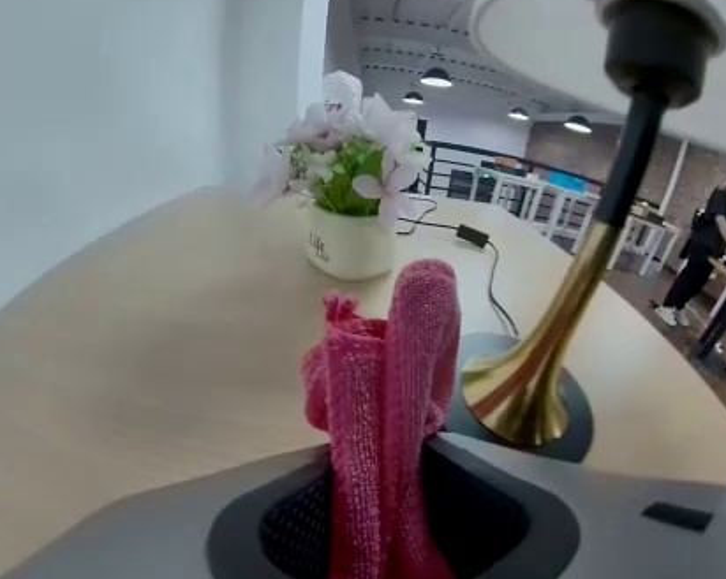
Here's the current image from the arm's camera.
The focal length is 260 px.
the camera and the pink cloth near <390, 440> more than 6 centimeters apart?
yes
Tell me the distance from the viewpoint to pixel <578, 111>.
approximately 373.0 centimeters
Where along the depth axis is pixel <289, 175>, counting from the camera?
approximately 23.7 centimeters
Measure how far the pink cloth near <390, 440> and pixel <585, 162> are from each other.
approximately 614.3 centimeters
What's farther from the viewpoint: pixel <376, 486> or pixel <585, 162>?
pixel <585, 162>
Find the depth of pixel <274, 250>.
approximately 39.3 centimeters
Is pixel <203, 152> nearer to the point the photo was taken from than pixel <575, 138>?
yes
